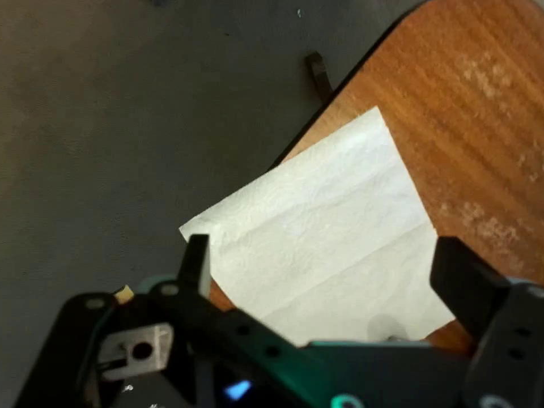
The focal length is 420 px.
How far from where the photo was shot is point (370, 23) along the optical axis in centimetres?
125.1

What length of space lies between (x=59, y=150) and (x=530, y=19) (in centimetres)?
112.5

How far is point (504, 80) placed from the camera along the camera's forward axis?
0.544m

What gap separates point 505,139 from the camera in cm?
57.4

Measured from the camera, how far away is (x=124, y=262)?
131.1cm

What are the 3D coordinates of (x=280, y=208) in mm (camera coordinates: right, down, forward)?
(10, 6, 541)

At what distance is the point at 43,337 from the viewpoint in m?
1.332

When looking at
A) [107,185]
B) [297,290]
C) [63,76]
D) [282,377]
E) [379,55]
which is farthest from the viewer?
[107,185]

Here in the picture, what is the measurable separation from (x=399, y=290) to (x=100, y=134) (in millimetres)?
952

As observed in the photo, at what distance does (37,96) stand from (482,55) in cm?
107.7

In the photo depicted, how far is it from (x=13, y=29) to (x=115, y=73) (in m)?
0.270

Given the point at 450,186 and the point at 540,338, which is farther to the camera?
the point at 450,186

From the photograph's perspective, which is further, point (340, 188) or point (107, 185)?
point (107, 185)

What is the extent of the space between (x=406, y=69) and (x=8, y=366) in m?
1.513

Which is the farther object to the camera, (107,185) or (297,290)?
(107,185)

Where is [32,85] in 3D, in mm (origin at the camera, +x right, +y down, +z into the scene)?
(-656, -325, 1094)

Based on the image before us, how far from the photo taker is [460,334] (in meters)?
0.640

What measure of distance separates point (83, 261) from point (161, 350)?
4.280 ft

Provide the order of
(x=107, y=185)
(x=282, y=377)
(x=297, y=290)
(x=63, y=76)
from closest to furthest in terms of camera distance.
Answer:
(x=282, y=377) → (x=297, y=290) → (x=63, y=76) → (x=107, y=185)

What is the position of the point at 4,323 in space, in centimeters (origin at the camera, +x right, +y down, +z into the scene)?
(-86.7, 38.8, 128.8)

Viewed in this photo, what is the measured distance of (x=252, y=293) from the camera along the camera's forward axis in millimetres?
544

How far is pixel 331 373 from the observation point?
0.077 m

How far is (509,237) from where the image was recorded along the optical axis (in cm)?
60.4
